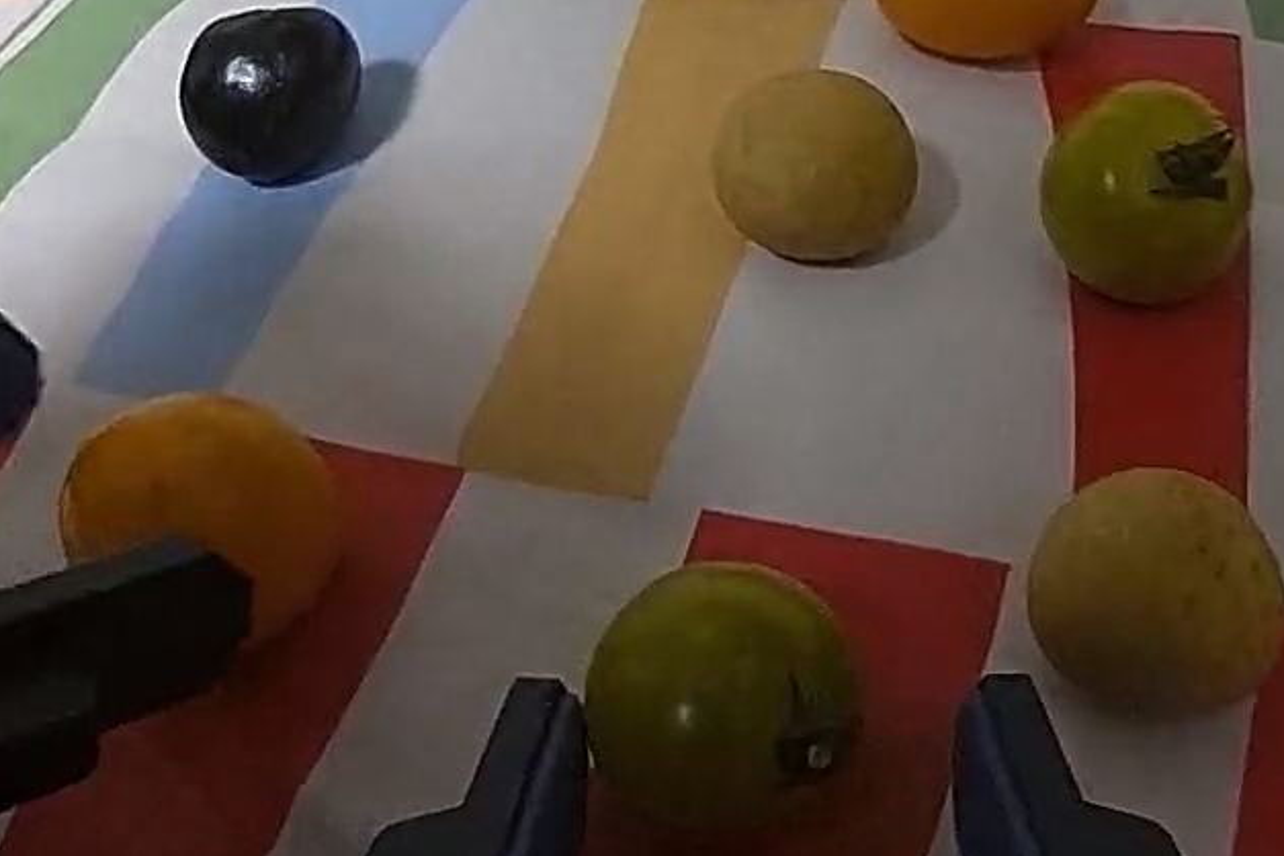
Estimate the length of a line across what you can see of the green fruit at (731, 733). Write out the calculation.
Actual size ≈ 2.7 cm
Opposite edges: (699, 562), (750, 834)
Size in the image = √((750 − 699)² + (834 − 562)²) = 277 px
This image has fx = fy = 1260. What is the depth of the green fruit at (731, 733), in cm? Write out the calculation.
Distance from the camera = focal length × actual size ÷ size in the image = 1260 × 2.7 ÷ 277 = 12.3 cm
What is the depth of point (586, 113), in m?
0.201
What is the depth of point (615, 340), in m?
0.170
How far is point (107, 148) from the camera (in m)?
0.209
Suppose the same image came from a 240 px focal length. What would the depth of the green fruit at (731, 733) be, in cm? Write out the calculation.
Distance from the camera = focal length × actual size ÷ size in the image = 240 × 2.7 ÷ 277 = 2.3 cm
